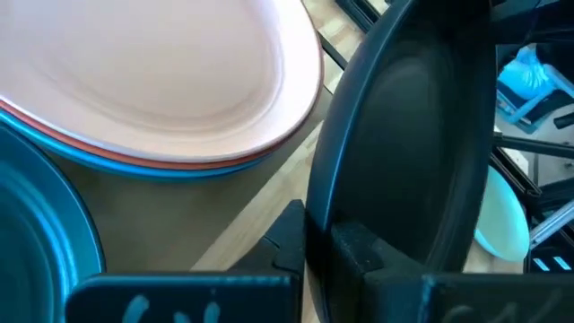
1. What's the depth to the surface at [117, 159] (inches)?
Roughly 4.8 inches
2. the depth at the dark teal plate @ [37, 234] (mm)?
Roughly 123 millimetres
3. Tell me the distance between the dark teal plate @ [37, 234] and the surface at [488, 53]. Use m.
Roughly 0.248 metres
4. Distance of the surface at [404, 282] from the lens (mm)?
Roughly 44 millimetres
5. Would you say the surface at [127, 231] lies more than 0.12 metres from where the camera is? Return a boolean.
True
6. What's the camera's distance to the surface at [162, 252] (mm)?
Roughly 155 millimetres
